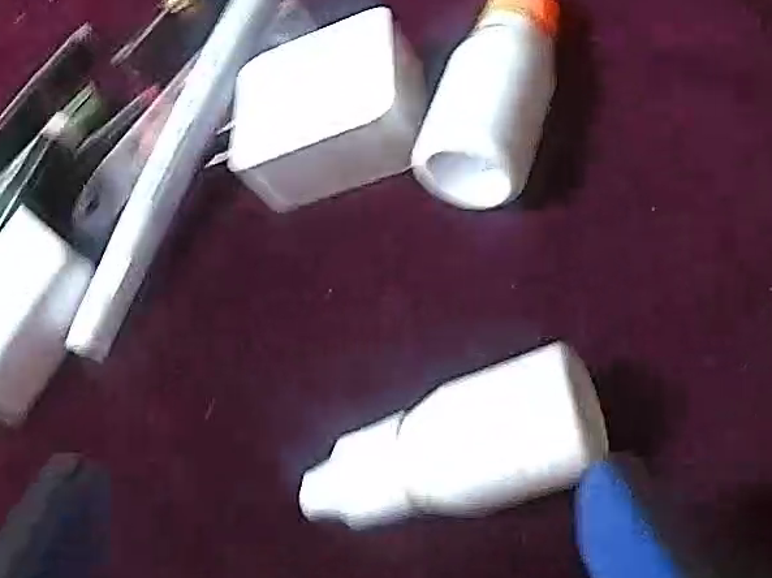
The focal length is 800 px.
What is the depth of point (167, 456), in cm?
21.0
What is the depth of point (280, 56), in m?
0.236
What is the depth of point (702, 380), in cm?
15.0
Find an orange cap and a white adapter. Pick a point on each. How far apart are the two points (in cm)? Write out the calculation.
Orange cap: at (525, 4), depth ≈ 20.5 cm
White adapter: at (324, 110), depth ≈ 21.3 cm
Offset in the image plane ≈ 6.1 cm
Depth offset = 21.3 - 20.5 = 0.8 cm
Straight-line distance = √(offset in the image plane² + depth offset²) = √(6.1² + 0.8²) = 6.2 cm
